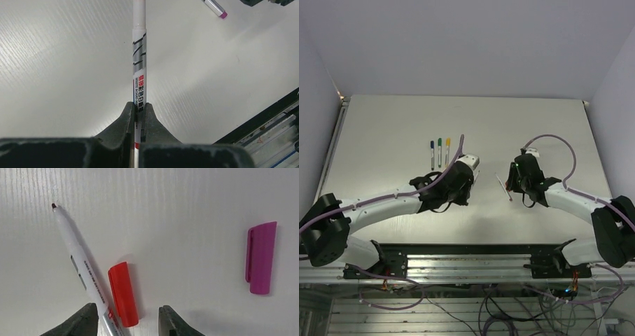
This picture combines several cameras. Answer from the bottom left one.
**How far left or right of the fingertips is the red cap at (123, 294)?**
Approximately 0.7 cm to the left.

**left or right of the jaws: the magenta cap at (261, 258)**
The magenta cap at (261, 258)? right.

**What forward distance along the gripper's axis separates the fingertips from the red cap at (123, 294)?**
Looks like 1.8 cm.

